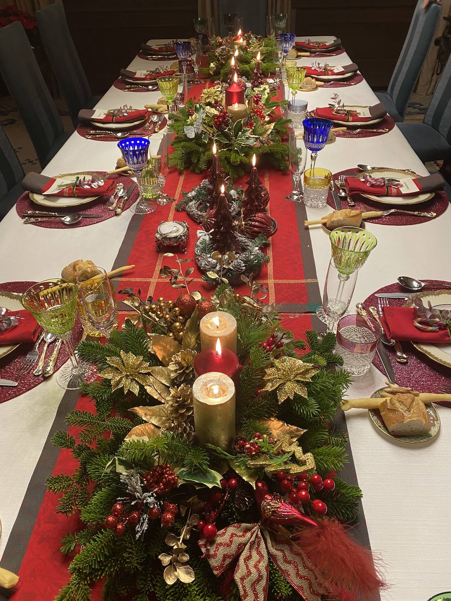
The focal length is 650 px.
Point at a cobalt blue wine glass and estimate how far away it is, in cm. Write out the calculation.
Location: (137, 165)
Opposite edges: (132, 138), (143, 214)
Apparent size = √((143 - 132)² + (214 - 138)²) = 77 px
Real size ≈ 21.5 cm
Distance = focal length × real size / apparent size = 650 × 21.5 / 77 = 181.5 cm
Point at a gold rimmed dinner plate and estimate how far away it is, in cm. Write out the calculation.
Location: (397, 198)
Opposite edges: (359, 174), (432, 197)
Apparent size = √((432 - 359)² + (197 - 174)²) = 77 px
Real size ≈ 21.2 cm
Distance = focal length × real size / apparent size = 650 × 21.2 / 77 = 179.0 cm
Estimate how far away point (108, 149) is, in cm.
215.7
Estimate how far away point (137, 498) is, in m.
1.029
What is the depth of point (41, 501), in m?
1.134
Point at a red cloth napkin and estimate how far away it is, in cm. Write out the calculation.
Location: (395, 191)
Opposite edges: (347, 187), (443, 184)
Apparent size = √((443 - 347)² + (187 - 184)²) = 96 px
Real size ≈ 26.5 cm
Distance = focal length × real size / apparent size = 650 × 26.5 / 96 = 179.4 cm
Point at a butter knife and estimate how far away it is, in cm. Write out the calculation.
Location: (379, 347)
Opposite edges: (358, 302), (394, 381)
Apparent size = √((394 - 358)² + (381 - 302)²) = 87 px
Real size ≈ 17.6 cm
Distance = focal length × real size / apparent size = 650 × 17.6 / 87 = 131.5 cm
